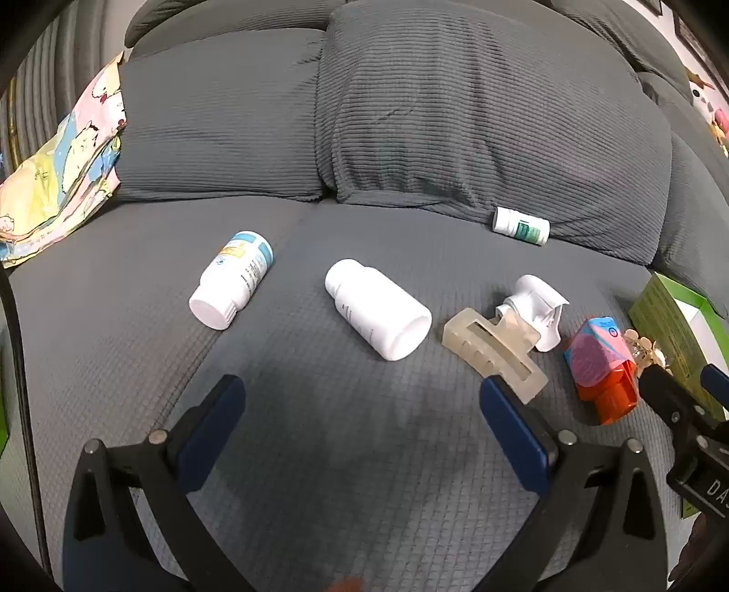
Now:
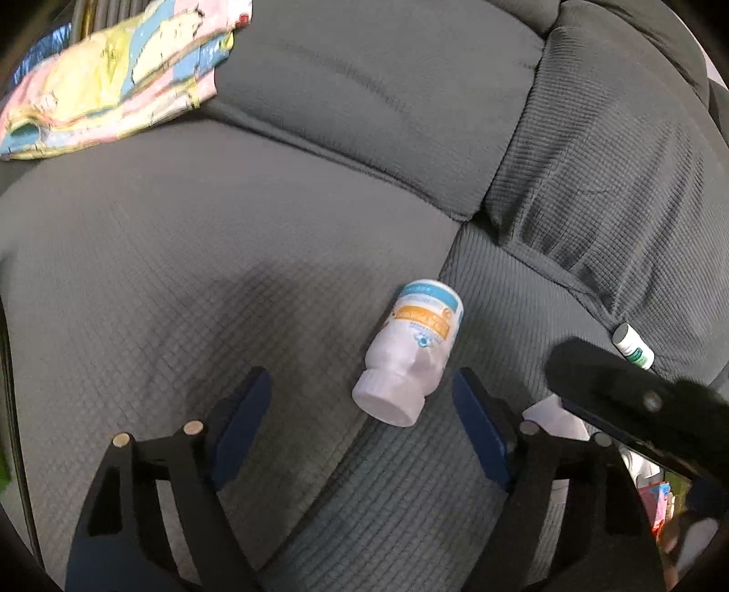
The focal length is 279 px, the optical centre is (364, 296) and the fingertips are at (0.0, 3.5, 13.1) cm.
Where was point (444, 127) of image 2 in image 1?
[259, 138]
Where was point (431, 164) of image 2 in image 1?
[263, 168]
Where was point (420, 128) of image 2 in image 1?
[244, 147]
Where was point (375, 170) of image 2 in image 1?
[231, 191]
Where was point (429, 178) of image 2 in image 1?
[268, 179]
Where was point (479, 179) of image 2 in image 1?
[301, 161]
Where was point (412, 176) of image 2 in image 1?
[252, 183]
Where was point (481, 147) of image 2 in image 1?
[289, 135]
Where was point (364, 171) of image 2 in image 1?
[226, 195]
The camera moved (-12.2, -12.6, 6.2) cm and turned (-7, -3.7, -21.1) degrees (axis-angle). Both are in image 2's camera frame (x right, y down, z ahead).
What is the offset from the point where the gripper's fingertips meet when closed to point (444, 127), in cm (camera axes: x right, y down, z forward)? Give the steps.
Same point in image 1: (259, 138)
Lens distortion: too large to triangulate
Depth by eye: about 25.1 cm
Right of the camera: about 8.7 cm
Down from the camera: about -18.3 cm
From the fingertips = (right, down, depth) - fingertips = (8.7, -18.3, 25.1) - (0.0, 3.5, 13.1) = (8.7, -21.8, 12.0) cm
Between the fingers? no
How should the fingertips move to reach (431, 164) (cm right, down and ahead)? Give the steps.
Same point in image 1: (263, 168)
Lens distortion: too large to triangulate
Depth by eye: about 28.4 cm
Right of the camera: about 7.6 cm
Down from the camera: about -15.0 cm
From the fingertips = (right, down, depth) - fingertips = (7.6, -15.0, 28.4) - (0.0, 3.5, 13.1) = (7.6, -18.5, 15.3) cm
Between the fingers? no
